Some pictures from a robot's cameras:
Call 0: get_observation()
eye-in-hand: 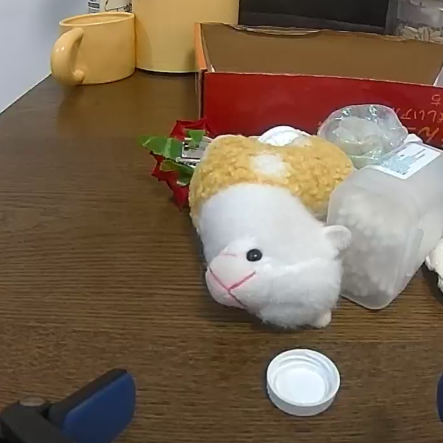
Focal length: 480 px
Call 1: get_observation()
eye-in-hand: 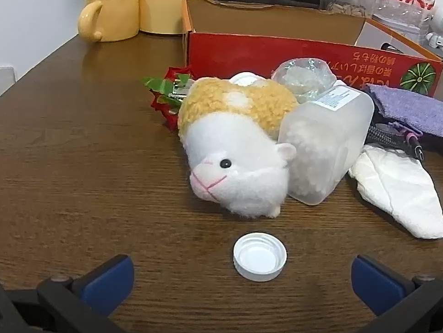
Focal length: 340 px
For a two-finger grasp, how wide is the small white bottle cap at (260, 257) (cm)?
3.1 centimeters
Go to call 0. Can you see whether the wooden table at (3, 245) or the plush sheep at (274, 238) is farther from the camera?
the wooden table
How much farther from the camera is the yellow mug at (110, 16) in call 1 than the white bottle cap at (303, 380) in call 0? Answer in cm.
29.0 centimeters
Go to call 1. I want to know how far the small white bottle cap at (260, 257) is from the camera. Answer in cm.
18.9 centimeters
